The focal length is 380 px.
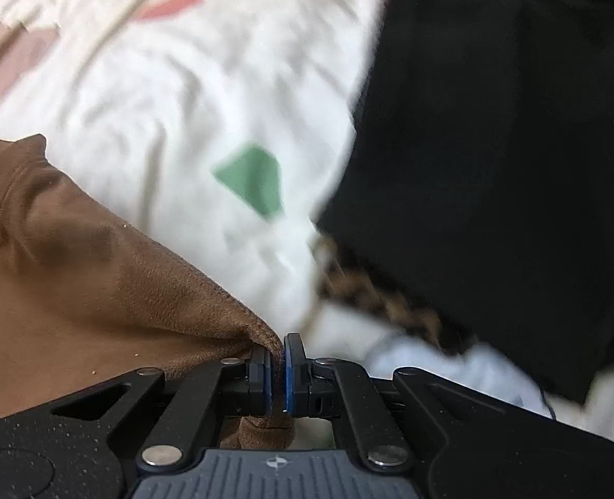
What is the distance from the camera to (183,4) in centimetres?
31.8

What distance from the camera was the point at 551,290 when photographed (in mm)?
178

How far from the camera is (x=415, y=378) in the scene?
8.7cm

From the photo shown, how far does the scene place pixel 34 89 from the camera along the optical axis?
0.896ft

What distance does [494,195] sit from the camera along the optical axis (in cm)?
17.8

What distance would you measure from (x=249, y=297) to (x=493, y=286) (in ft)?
0.435

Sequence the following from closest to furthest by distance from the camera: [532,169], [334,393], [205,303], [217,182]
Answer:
1. [334,393]
2. [205,303]
3. [532,169]
4. [217,182]

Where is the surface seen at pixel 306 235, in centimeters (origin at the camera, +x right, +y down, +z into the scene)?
(0.0, -0.8, 22.8)

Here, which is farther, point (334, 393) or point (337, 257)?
point (337, 257)

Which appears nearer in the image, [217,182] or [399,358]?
[399,358]

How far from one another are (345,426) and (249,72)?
0.917 ft

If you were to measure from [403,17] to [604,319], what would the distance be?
0.212 metres

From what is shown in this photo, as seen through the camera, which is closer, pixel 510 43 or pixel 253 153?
pixel 510 43

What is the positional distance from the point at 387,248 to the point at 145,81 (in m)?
0.236

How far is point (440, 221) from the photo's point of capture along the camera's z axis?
0.184 meters

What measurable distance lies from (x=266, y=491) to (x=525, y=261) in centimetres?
17.9

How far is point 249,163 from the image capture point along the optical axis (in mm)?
251

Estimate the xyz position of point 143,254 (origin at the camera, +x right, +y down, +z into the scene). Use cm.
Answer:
(-5.9, 0.2, 13.2)

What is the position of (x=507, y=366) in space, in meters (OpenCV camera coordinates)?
(0.123, 0.069, 0.203)

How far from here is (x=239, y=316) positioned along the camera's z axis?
132 millimetres

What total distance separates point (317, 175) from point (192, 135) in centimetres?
9.3

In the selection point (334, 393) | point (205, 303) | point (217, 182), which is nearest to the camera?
point (334, 393)

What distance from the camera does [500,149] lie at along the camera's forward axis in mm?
177
